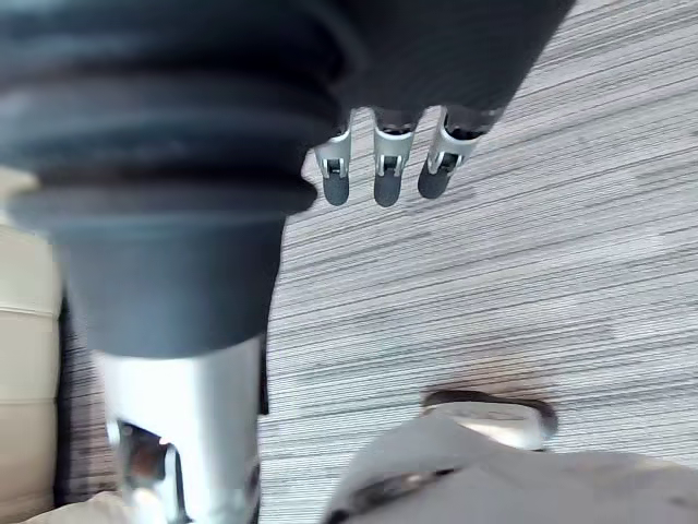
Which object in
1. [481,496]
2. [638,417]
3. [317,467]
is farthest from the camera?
[317,467]

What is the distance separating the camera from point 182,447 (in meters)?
0.067

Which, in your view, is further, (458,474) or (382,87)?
(458,474)

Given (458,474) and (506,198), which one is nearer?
(458,474)

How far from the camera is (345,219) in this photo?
0.718 m

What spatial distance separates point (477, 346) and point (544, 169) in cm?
32.5

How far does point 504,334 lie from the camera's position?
21.62 inches

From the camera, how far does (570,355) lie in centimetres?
50.7

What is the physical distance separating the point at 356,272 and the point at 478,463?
559 millimetres

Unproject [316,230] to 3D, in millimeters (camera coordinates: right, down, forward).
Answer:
(-54, -99, 746)

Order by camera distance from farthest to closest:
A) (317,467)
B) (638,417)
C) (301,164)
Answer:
(317,467) > (638,417) > (301,164)

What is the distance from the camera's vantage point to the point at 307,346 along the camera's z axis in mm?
704

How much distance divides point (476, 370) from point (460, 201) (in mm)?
307

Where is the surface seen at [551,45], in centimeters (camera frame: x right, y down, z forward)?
(38.6, -41.9, 59.5)

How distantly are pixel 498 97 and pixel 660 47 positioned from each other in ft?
2.396

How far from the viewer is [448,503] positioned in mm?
116

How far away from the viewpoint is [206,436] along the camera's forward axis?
67mm

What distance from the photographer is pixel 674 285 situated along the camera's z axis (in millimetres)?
465

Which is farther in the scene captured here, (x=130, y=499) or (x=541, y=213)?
(x=541, y=213)

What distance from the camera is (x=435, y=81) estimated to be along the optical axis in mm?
72

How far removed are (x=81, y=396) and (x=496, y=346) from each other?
0.853m

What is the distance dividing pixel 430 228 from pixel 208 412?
61.2cm

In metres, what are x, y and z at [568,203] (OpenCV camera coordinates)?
(0.376, -0.117, 0.541)
